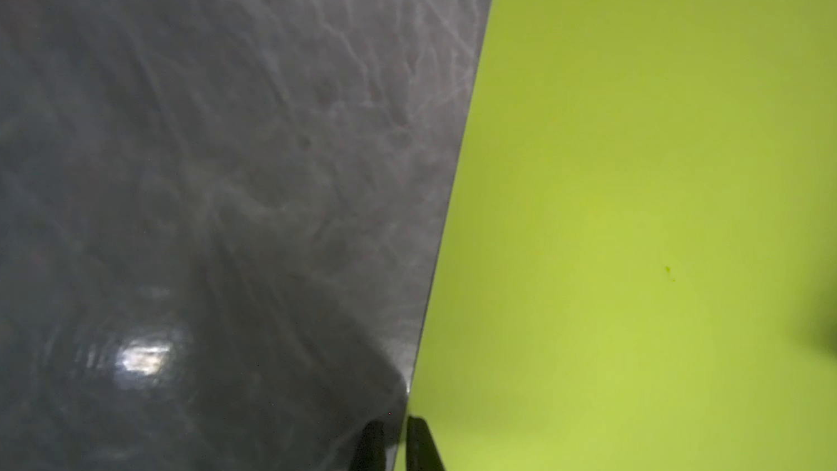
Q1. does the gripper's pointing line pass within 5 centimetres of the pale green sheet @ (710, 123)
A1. no

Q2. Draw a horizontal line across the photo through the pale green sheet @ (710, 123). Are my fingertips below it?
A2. Yes.

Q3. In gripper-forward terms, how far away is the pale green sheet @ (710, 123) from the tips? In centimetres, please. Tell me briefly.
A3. Looks like 4.7 centimetres.

